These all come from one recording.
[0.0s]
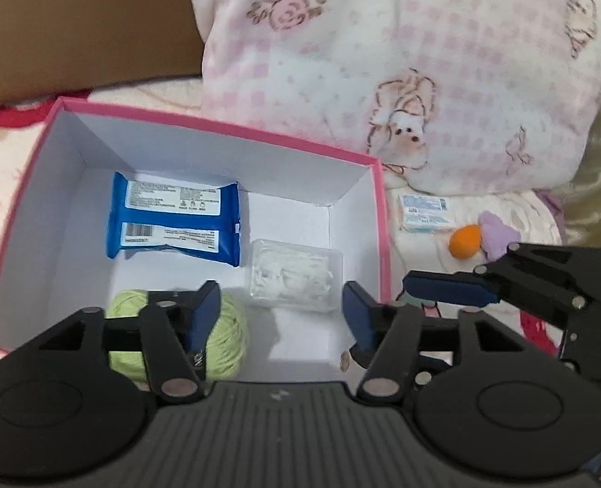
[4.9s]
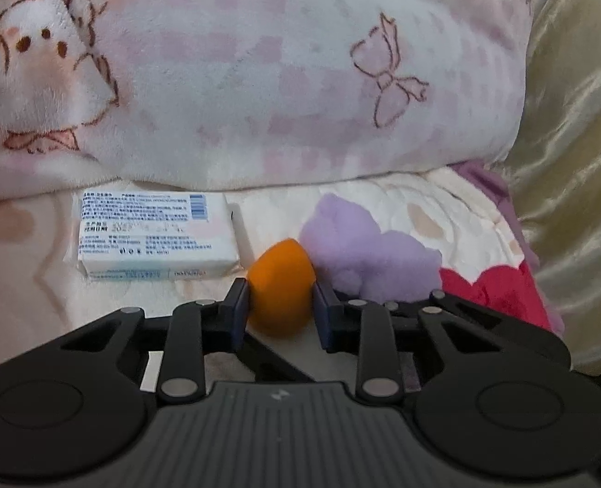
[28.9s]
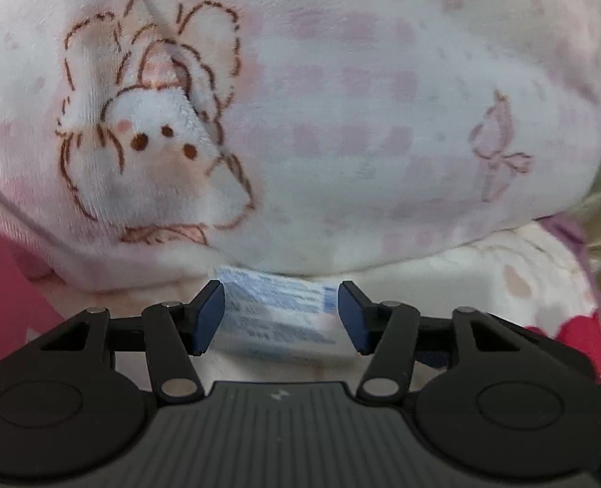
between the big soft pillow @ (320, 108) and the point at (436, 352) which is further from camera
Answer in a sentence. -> Given the big soft pillow @ (320, 108) and the point at (436, 352), the farther one from the lens is the big soft pillow @ (320, 108).
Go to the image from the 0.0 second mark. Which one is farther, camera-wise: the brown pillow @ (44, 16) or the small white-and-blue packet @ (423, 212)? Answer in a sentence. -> Of the brown pillow @ (44, 16) and the small white-and-blue packet @ (423, 212), the one sitting further away is the small white-and-blue packet.
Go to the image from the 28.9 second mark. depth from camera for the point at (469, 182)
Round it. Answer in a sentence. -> Judging by eye, the point at (469, 182) is 20 cm from the camera.
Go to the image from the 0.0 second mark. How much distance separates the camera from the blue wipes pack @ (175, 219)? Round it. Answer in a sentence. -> The blue wipes pack @ (175, 219) is at a depth of 30 cm.
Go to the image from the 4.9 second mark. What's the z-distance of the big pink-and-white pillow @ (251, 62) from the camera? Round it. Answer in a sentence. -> From the lens, the big pink-and-white pillow @ (251, 62) is about 16 cm away.
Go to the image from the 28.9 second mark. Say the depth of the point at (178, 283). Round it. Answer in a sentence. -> The estimated depth of the point at (178, 283) from the camera is 18 cm.
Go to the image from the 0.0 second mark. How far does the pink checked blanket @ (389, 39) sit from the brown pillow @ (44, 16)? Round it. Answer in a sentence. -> Between the brown pillow @ (44, 16) and the pink checked blanket @ (389, 39), the distance is 34 cm.
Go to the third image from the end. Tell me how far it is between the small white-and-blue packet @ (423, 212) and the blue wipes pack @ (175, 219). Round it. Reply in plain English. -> Straight-line distance, the small white-and-blue packet @ (423, 212) to the blue wipes pack @ (175, 219): 28 cm.
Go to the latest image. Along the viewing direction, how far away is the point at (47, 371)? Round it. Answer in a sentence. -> In camera coordinates, the point at (47, 371) has a depth of 5 cm.
